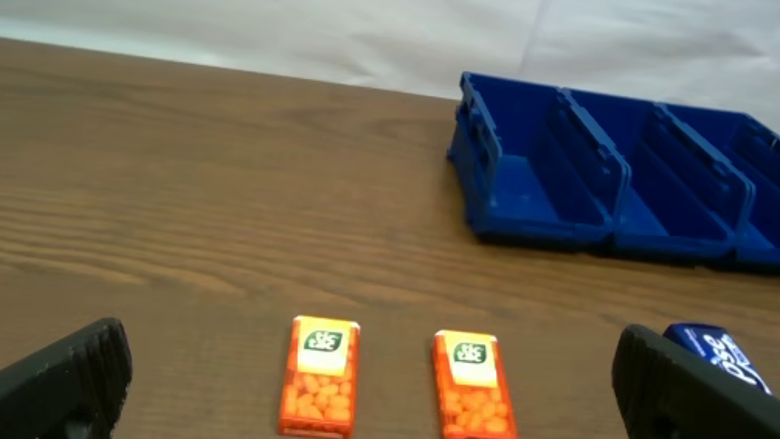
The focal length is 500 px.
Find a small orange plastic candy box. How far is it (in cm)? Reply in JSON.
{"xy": [321, 366], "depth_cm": 26.8}
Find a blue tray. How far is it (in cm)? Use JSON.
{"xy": [642, 177], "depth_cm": 48.4}
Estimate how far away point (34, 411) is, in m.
0.074
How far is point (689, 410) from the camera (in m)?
0.071
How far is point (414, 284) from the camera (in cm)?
34.9
